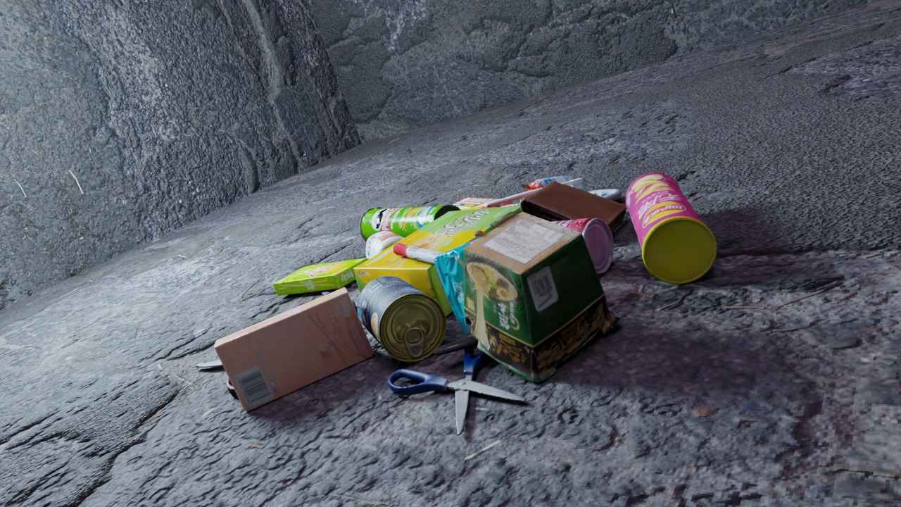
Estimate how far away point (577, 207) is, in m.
0.87
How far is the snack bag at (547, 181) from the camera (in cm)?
107.5
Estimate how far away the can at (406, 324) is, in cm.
73.4
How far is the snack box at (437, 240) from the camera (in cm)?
89.0
